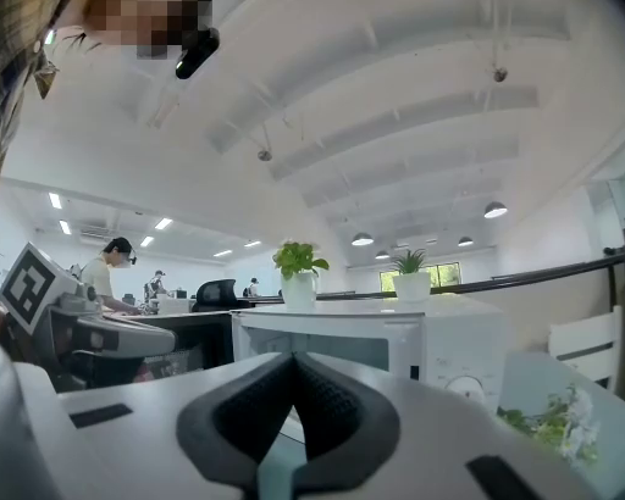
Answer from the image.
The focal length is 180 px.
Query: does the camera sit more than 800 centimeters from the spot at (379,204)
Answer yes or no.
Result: No.
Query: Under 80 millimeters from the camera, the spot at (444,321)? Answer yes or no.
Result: No.
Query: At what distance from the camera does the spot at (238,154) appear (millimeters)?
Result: About 3067 millimeters.
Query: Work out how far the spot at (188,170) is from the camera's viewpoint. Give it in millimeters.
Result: About 2500 millimeters.
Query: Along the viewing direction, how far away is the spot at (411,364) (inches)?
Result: About 7.0 inches.
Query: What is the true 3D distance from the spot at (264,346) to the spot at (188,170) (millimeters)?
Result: About 3217 millimeters.
